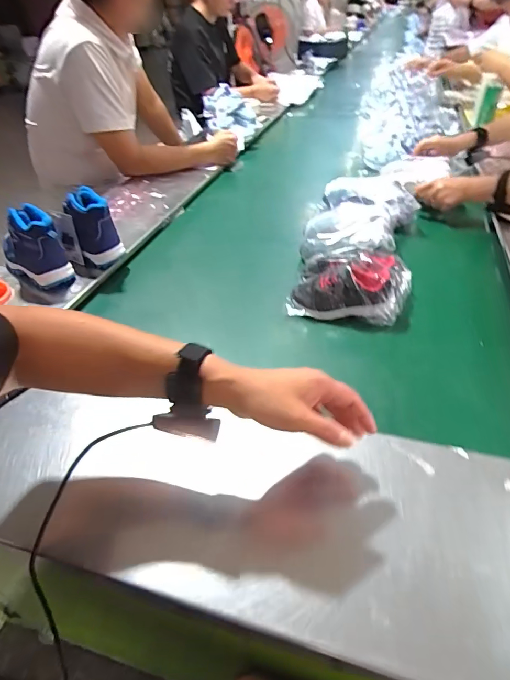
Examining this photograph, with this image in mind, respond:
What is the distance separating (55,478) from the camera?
489mm

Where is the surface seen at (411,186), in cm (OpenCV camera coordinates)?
(42.1, -41.4, 110.7)

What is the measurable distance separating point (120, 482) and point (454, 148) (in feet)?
4.244

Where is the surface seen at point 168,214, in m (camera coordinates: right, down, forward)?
(-0.225, -0.329, 1.075)

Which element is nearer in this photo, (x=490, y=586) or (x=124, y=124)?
(x=490, y=586)

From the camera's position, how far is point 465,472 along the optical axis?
1.563 feet

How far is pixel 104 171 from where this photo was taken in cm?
129.5

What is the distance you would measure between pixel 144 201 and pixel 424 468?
979 mm

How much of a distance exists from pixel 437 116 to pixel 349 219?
43.98 inches

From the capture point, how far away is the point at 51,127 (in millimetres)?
1218

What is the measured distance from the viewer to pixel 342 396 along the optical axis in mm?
422

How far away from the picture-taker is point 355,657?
1.126ft

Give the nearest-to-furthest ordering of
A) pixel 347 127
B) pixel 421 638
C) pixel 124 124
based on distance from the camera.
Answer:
pixel 421 638 < pixel 124 124 < pixel 347 127

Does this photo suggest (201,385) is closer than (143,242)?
Yes

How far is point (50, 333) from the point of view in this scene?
1.292 ft

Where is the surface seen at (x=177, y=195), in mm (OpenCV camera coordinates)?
(-216, -401, 1144)

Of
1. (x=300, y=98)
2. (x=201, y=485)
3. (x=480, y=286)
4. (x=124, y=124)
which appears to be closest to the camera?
(x=201, y=485)

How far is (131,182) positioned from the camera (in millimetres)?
1243

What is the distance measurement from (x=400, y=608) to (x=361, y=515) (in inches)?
3.40

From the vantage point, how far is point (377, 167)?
4.369 ft

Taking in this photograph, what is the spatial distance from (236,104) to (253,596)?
63.09 inches

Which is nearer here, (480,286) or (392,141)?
(480,286)
